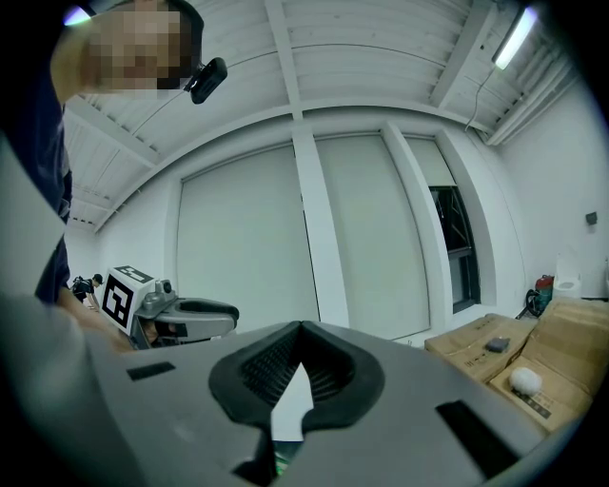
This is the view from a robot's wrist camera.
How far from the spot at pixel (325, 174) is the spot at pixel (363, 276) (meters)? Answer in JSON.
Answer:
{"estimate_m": 0.970}
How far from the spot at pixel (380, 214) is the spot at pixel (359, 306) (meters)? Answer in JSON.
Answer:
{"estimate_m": 0.803}
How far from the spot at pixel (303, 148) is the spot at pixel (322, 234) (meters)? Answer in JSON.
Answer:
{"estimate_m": 0.825}
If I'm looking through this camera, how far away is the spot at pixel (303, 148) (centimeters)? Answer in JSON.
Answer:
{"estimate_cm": 116.4}
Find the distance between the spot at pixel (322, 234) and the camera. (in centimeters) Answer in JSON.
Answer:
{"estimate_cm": 103.7}
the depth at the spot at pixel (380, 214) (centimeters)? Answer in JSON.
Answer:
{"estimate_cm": 115.8}
